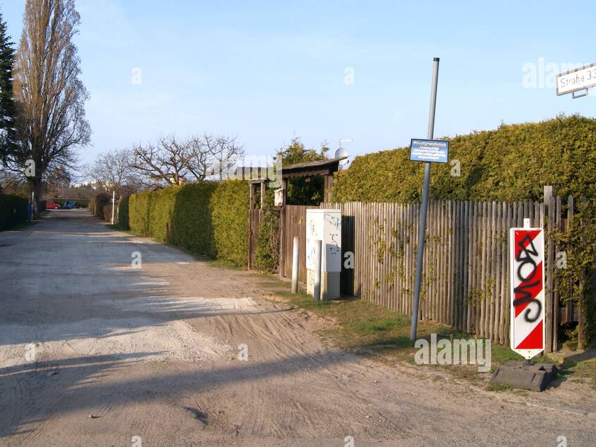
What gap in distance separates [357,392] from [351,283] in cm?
671

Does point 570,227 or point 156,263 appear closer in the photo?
point 570,227

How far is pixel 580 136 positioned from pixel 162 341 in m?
6.42

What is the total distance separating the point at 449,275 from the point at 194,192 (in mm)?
20275

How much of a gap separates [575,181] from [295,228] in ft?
28.6

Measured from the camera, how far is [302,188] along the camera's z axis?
62.2ft

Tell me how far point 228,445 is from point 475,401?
2897 millimetres

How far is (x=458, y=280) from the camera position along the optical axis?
9759mm

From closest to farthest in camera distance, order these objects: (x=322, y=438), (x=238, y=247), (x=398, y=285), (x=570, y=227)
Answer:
(x=322, y=438) → (x=570, y=227) → (x=398, y=285) → (x=238, y=247)

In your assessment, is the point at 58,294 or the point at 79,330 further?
the point at 58,294

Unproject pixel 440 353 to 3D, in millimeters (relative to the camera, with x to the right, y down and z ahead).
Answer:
(1925, 1762, 8797)

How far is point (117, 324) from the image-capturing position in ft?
33.3

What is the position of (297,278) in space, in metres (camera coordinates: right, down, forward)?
(-0.03, 1.26, 14.38)

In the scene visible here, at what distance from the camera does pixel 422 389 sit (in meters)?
7.21

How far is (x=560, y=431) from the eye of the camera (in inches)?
231

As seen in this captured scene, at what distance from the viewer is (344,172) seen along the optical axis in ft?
47.3

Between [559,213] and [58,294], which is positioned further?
[58,294]

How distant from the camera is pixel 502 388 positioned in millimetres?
7178

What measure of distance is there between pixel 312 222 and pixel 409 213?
10.1 ft

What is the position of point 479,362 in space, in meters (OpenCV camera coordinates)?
(2.30, 1.77, 8.28)

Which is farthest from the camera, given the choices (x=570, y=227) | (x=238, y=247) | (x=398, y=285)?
(x=238, y=247)

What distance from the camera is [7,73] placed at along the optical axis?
166 ft

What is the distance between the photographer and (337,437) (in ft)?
17.9
